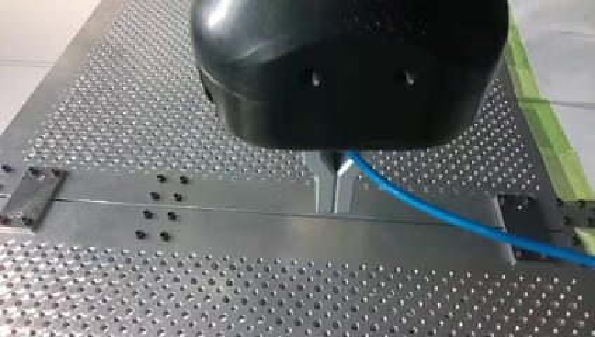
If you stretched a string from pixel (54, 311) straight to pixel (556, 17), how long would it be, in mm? Around 1022mm, point to point.
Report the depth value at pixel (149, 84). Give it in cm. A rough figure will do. It's about 71cm away.
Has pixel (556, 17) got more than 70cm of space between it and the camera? yes
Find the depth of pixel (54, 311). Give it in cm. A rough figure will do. It's about 45cm away.
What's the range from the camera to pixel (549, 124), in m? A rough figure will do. It's 0.66m away.
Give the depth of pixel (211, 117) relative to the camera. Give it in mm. The depth is 659mm.
